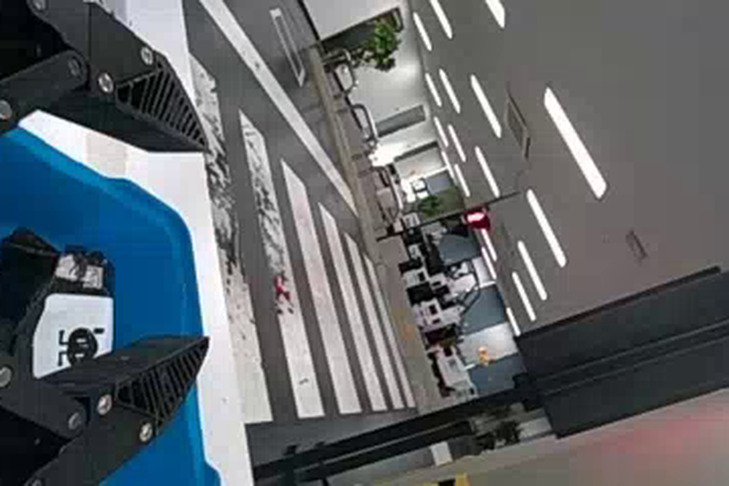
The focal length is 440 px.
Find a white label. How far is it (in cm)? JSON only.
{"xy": [73, 331], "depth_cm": 27.4}
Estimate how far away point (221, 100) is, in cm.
305.9
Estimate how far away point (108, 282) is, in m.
0.300
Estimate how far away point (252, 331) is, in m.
2.267
